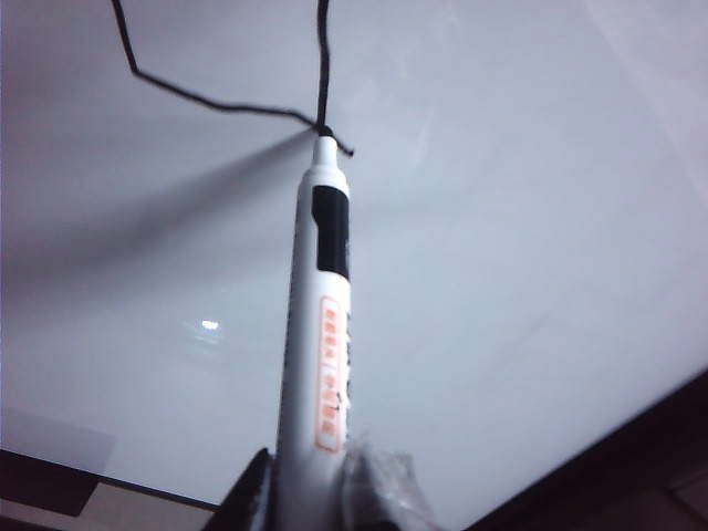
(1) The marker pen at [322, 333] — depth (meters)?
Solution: about 0.096 m
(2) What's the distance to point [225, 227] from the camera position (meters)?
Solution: about 0.200 m
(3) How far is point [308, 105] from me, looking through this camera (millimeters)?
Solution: about 154 mm
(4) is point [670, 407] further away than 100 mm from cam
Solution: yes
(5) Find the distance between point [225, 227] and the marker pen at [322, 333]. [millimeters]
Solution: about 117 mm
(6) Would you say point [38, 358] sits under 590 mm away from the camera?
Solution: yes
